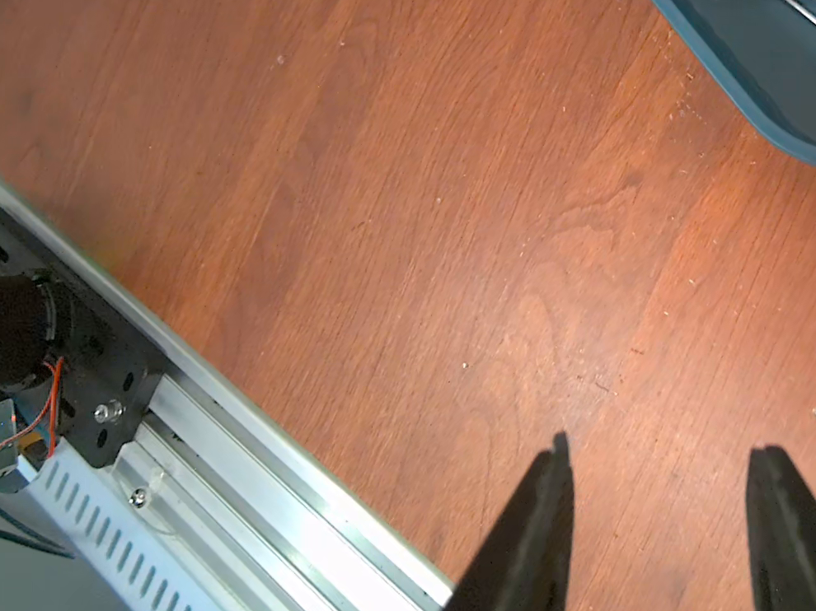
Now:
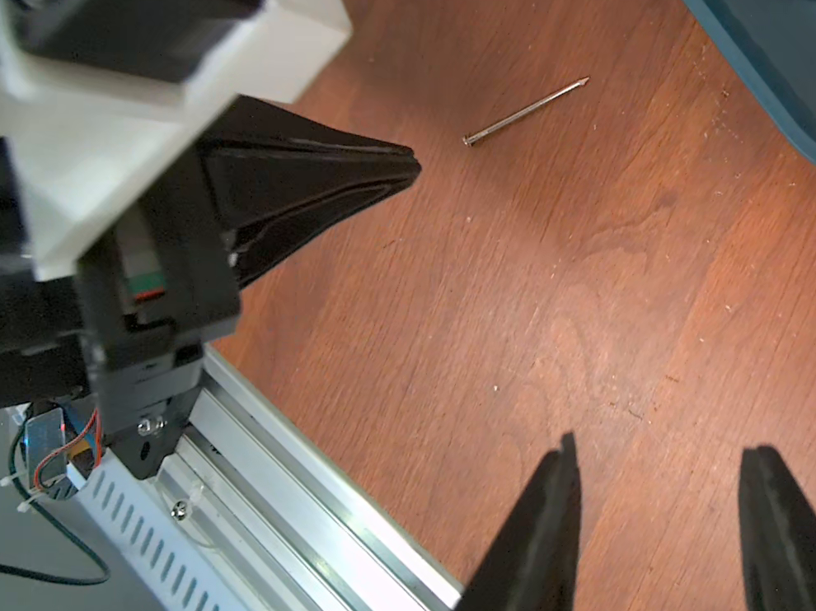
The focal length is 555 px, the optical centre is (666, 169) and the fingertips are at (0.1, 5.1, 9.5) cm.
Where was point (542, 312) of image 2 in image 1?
[511, 290]
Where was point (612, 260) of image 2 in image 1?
[580, 237]
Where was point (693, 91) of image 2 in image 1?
[659, 75]
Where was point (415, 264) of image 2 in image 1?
[384, 245]
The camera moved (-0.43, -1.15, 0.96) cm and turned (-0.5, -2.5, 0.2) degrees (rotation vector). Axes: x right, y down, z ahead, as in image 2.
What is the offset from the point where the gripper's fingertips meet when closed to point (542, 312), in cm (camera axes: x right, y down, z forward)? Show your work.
In image 1: (511, 290)
Lens distortion: small
With the camera's turn undone = (511, 290) rotated by (0.5, 2.5, -0.2) degrees = (537, 284)
Parallax in y = 284 - 312 = -28 px
Pixels from centre = 284 - 169 = 115 px
Depth = (focal length × move down - pixels from centre × move ahead) / parallax = (555 × (-1.15) - 115 × 0.96) / (-28) = (-638.25 - 110.4) / (-28) = -748.65 / (-28) = 26.7 cm
Right of the camera ≈ -5.9 cm
Down from the camera ≈ 6.4 cm
Offset = (right, down, depth) - fingertips = (-5.9, 6.4, 26.7) - (0.1, 5.1, 9.5) = (-6.0, 1.3, 17.2) cm
Between the fingers? no
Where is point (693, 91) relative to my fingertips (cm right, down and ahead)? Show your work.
In image 1: (659, 75)
Lens distortion: small
With the camera's turn undone = (659, 75) rotated by (0.5, 2.5, -0.2) degrees = (683, 70)
Parallax in y = 70 - 91 = -21 px
Pixels from centre = 70 - 169 = -99 px
Depth = (focal length × move down - pixels from centre × move ahead) / parallax = (555 × (-1.15) - (-99) × 0.96) / (-21) = (-638.25 - (-95.04)) / (-21) = -543.21 / (-21) = 25.9 cm
Right of the camera ≈ 1.3 cm
Down from the camera ≈ -3.4 cm
Offset = (right, down, depth) - fingertips = (1.3, -3.4, 25.9) - (0.1, 5.1, 9.5) = (1.2, -8.5, 16.4) cm
Between the fingers? no
